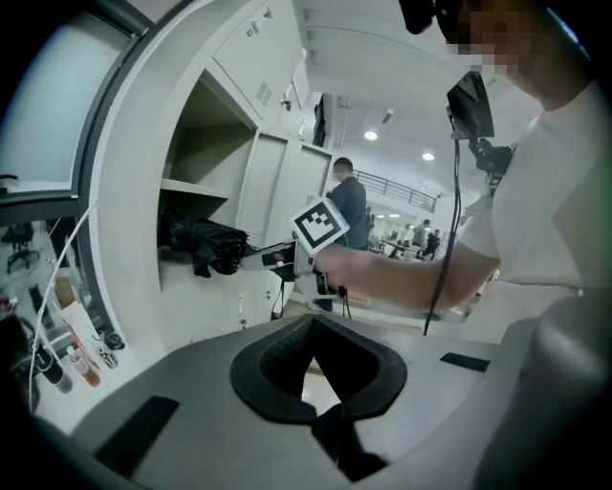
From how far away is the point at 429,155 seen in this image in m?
4.047

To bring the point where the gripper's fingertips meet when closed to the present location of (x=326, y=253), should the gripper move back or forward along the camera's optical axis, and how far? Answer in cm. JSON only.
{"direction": "forward", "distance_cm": 11.9}

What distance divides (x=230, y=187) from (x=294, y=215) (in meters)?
0.327

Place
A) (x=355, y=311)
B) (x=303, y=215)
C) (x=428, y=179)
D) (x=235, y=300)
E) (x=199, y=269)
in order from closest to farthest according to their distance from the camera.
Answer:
(x=303, y=215) < (x=199, y=269) < (x=235, y=300) < (x=355, y=311) < (x=428, y=179)

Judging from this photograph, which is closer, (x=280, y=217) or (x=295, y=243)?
(x=295, y=243)

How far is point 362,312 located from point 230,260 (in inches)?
65.12

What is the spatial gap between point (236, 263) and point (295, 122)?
0.707 metres

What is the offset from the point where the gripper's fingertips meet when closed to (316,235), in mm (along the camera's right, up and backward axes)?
(4, 66, -100)

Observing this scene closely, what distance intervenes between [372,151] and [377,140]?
64.8cm

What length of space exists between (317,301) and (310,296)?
1.334m

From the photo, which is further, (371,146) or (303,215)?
(371,146)

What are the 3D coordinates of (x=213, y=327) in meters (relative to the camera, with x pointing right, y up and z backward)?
(-0.301, -0.267, -0.378)

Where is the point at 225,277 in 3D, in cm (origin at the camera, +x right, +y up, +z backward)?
(-25.6, -10.0, -40.8)

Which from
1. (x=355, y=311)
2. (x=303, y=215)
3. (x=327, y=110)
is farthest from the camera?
(x=327, y=110)

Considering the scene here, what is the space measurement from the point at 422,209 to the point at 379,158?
292.1cm

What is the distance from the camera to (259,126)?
351 millimetres

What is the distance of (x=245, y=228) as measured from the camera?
16.80 inches

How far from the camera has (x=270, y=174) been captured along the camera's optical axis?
15.84 inches

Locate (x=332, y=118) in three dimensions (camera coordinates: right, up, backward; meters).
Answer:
(0.828, 4.279, -3.921)

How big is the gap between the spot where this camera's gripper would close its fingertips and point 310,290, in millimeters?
135

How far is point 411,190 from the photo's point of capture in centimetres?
532.6

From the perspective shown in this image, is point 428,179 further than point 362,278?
Yes

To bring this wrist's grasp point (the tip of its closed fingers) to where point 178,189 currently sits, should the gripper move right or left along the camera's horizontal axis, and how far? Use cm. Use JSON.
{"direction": "left", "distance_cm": 26.7}

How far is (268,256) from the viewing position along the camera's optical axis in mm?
235

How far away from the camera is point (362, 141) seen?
16.702 ft

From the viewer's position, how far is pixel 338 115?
12.578 ft

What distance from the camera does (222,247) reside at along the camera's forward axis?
23.4cm
